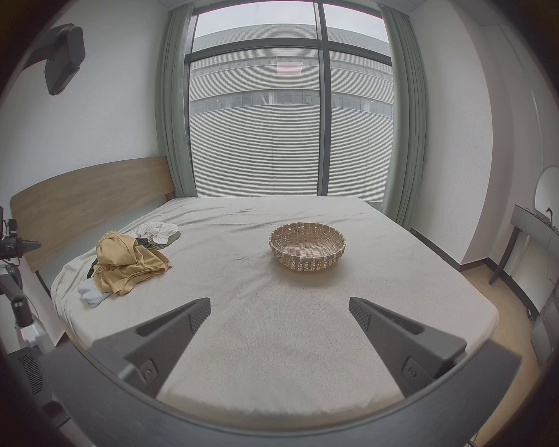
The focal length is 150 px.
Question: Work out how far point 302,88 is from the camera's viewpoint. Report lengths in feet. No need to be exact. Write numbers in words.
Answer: Four feet

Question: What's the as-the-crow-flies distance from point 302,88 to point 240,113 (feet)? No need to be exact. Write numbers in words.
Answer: Two feet

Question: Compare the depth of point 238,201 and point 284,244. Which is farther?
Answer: Point 238,201

